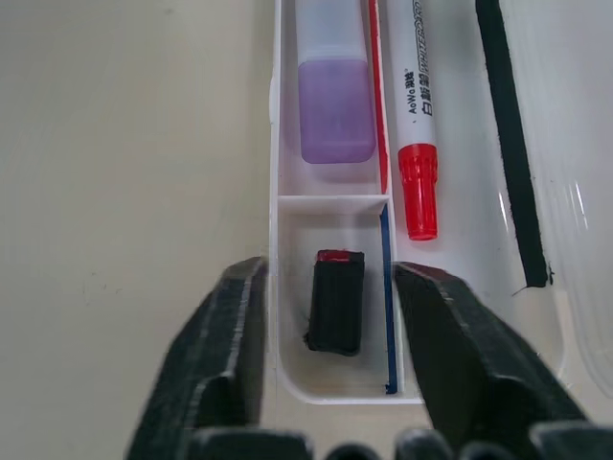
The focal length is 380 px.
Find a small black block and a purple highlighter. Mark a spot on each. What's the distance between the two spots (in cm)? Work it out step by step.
Small black block: at (336, 300), depth ≈ 11.5 cm
Purple highlighter: at (336, 91), depth ≈ 13.0 cm
Difference across the image ≈ 6.9 cm
Depth difference = 13.0 - 11.5 = 1.5 cm
Distance = sqrt(difference across the image^2 + depth difference^2) = sqrt(6.9^2 + 1.5^2) = 7.1 cm
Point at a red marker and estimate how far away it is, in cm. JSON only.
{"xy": [413, 145], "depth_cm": 12.8}
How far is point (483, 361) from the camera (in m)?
0.061
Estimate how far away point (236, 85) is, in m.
0.149
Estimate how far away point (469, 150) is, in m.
0.141
